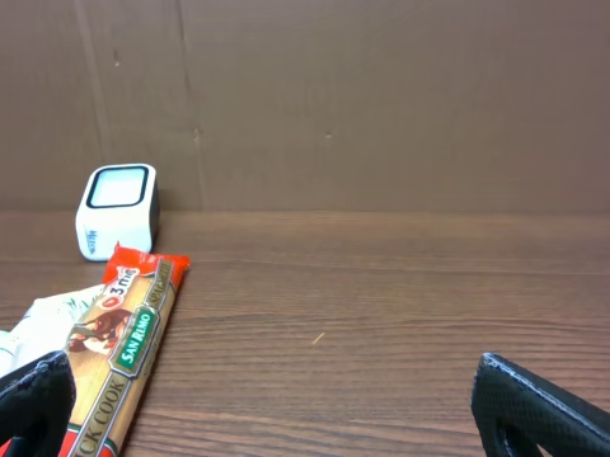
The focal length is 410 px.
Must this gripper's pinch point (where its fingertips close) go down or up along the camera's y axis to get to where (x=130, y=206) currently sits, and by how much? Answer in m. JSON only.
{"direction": "up", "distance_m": 0.062}

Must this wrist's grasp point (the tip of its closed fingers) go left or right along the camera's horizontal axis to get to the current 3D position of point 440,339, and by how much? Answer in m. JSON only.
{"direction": "right", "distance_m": 0.131}

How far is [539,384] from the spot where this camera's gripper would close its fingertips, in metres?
0.054

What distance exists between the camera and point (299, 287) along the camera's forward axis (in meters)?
0.458

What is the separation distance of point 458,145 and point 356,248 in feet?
0.722

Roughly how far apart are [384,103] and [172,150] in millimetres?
319

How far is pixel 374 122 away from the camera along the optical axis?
1.951ft

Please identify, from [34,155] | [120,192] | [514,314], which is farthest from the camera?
[34,155]

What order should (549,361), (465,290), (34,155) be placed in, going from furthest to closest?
(34,155) → (465,290) → (549,361)

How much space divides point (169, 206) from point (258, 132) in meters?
0.193

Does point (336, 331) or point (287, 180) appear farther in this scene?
point (287, 180)

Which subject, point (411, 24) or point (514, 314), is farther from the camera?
point (411, 24)

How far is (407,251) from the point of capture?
534 millimetres

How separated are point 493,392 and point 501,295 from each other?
1.320ft

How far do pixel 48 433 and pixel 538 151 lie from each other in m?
0.672

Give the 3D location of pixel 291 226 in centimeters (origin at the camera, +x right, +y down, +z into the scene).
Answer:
(-2.1, -0.3, 60.3)

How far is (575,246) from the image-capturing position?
55.5 centimetres

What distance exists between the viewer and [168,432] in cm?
28.9

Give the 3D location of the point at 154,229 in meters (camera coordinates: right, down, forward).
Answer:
(-0.202, 0.001, 0.537)

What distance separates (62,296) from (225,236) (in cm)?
22.2

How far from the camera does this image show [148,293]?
0.377m

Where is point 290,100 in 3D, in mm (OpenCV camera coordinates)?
(-22, -180, 581)

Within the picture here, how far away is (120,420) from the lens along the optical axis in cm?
27.0

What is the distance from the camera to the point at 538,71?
56.2cm

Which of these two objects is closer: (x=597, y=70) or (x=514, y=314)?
(x=514, y=314)

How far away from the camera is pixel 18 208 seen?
661 millimetres

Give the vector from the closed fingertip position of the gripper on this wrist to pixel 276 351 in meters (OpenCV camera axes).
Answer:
(-0.018, 0.075, 0.273)
